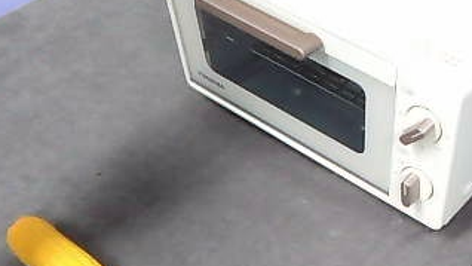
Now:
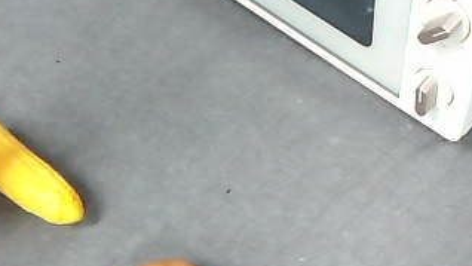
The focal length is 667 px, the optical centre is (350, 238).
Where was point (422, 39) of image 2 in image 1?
[403, 141]
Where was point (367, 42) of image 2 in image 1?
[360, 150]
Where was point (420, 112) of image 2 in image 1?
[406, 203]
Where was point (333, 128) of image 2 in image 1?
[333, 223]
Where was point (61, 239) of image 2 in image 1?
out of view
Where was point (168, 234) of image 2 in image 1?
out of view
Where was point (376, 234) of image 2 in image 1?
out of view
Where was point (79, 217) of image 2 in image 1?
out of view
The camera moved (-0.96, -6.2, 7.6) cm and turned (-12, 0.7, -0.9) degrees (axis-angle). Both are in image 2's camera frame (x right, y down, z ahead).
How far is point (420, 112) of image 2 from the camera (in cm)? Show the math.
Same point in image 1: (406, 203)
Lens distortion: small
With the camera's turn undone = (406, 203) rotated by (12, -0.7, 0.9) degrees = (401, 60)
Disparity in y = 60 - 112 = -52 px
Pixels from centre = 60 - 238 = -178 px
Depth = (focal length * move down - pixels from centre * move ahead) / disparity = (667 * (-6.2) - (-178) * 7.6) / (-52) = (-4135.4 - (-1352.8)) / (-52) = -2782.6 / (-52) = 53.5 cm
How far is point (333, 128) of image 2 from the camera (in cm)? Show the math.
Same point in image 1: (333, 223)
Lens distortion: small
With the camera's turn undone = (333, 223) rotated by (12, -0.7, 0.9) degrees = (326, 80)
Disparity in y = 80 - 128 = -48 px
Pixels from centre = 80 - 238 = -158 px
Depth = (focal length * move down - pixels from centre * move ahead) / disparity = (667 * (-6.2) - (-158) * 7.6) / (-48) = (-4135.4 - (-1200.8)) / (-48) = -2934.6 / (-48) = 61.1 cm
